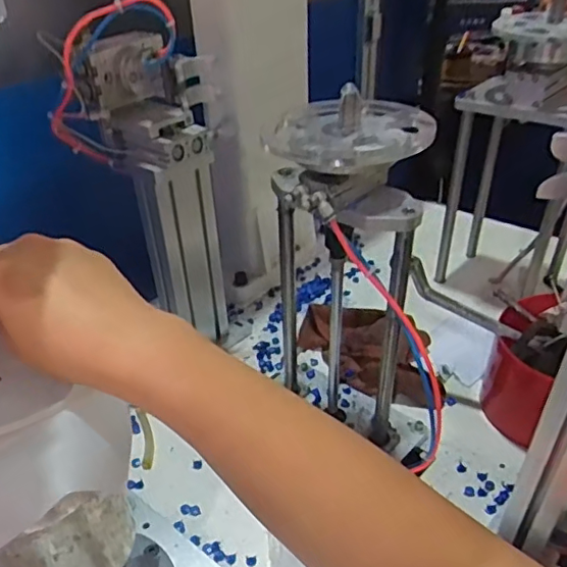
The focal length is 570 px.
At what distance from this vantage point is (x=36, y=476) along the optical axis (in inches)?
10.29

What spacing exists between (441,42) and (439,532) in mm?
1471

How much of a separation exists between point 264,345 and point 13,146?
17.32 inches

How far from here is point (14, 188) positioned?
0.840 meters

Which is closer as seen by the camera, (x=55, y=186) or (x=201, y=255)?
(x=201, y=255)

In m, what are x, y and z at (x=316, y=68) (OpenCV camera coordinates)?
(0.055, -0.370, 1.137)

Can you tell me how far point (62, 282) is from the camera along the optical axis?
0.961ft

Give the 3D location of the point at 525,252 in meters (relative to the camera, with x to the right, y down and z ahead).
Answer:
(0.360, -0.037, 0.898)

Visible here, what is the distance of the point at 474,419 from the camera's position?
0.678 meters

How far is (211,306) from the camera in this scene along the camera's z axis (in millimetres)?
776

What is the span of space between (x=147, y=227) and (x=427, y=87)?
1.156 m

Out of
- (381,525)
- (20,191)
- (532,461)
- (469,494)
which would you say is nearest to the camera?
(381,525)

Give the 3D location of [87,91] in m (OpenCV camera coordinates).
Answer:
(-0.204, -0.189, 0.630)

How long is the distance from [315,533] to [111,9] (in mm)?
490

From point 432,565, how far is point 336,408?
0.406 m

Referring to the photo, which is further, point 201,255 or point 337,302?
point 201,255

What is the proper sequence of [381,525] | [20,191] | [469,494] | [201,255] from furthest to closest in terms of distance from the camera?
[20,191], [201,255], [469,494], [381,525]

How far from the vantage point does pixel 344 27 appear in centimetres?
108.6

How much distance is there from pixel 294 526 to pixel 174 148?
0.460 meters

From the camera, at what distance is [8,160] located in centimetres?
82.8

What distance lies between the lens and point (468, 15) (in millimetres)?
1540

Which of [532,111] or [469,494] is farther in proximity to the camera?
[532,111]

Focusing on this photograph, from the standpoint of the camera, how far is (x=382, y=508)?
26.6 cm
